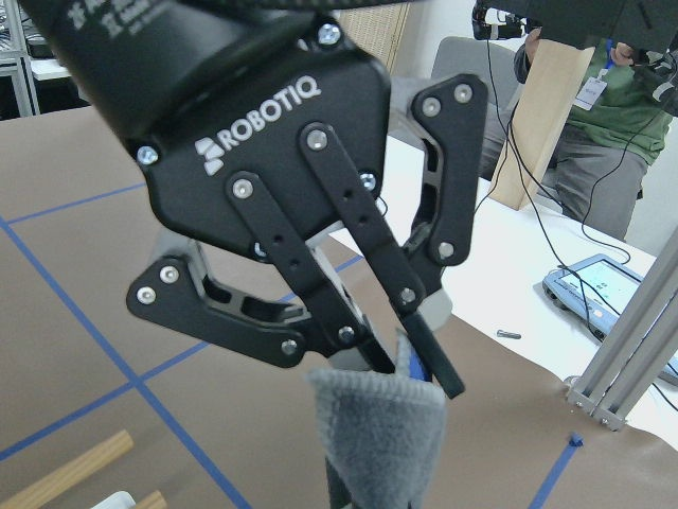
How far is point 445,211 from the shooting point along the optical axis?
15.3 cm

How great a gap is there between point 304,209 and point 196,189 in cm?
3.1

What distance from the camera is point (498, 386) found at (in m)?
0.627

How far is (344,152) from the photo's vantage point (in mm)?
137

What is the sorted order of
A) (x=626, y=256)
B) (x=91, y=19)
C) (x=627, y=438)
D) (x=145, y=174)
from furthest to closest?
1. (x=626, y=256)
2. (x=627, y=438)
3. (x=145, y=174)
4. (x=91, y=19)

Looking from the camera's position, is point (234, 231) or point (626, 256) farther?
point (626, 256)

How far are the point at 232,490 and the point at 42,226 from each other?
544 millimetres

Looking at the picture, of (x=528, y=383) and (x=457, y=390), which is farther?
(x=528, y=383)

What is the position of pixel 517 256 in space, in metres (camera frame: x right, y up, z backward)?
(0.389, -0.007, -1.077)

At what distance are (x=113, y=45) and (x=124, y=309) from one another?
595 millimetres

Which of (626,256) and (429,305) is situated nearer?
(429,305)

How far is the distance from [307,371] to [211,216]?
493 mm

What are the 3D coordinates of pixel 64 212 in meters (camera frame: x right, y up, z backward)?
(-0.457, 0.067, -0.811)

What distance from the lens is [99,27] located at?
116 mm

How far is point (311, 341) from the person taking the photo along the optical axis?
161 mm

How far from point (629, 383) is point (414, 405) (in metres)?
0.541

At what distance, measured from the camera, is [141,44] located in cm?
11.7

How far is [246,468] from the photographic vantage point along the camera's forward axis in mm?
496

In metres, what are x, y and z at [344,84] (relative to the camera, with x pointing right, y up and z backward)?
(0.001, 0.045, -0.132)

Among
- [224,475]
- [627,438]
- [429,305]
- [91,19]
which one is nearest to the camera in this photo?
[91,19]

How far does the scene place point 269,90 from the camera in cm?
13.0

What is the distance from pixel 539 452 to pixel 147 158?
56.3 centimetres

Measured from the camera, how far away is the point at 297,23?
0.121m
